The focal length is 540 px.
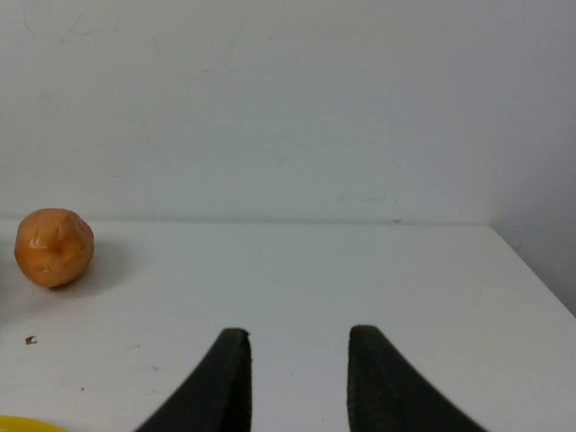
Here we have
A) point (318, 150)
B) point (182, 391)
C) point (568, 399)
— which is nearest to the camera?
point (182, 391)

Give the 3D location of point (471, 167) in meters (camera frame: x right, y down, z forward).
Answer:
(0.192, -0.051, 0.574)

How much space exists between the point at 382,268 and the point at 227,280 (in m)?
0.147

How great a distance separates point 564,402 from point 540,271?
293mm

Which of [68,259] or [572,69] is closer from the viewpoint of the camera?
[68,259]

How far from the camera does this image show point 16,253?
0.438 meters

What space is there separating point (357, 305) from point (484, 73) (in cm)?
25.8

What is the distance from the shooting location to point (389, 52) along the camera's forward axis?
0.519 metres

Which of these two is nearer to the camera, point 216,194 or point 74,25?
point 74,25

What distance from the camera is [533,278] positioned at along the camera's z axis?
516 mm

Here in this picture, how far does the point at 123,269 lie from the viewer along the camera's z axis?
1.629 feet

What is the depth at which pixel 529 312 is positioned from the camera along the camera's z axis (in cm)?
46.4

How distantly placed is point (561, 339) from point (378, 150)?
24.3 cm

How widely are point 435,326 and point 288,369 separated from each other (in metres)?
0.133

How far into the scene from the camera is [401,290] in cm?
48.6

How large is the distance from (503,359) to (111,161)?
40.8cm

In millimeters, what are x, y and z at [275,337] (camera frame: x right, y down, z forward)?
(-10, 94, 419)

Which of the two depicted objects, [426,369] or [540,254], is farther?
[540,254]

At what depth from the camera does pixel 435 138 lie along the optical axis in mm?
558

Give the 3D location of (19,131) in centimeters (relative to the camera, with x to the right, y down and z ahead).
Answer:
(-26.6, -8.3, 54.1)

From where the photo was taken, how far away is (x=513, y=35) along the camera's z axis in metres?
0.512

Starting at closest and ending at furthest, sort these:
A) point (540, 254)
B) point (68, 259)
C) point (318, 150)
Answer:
point (68, 259) < point (318, 150) < point (540, 254)

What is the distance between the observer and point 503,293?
19.26 inches
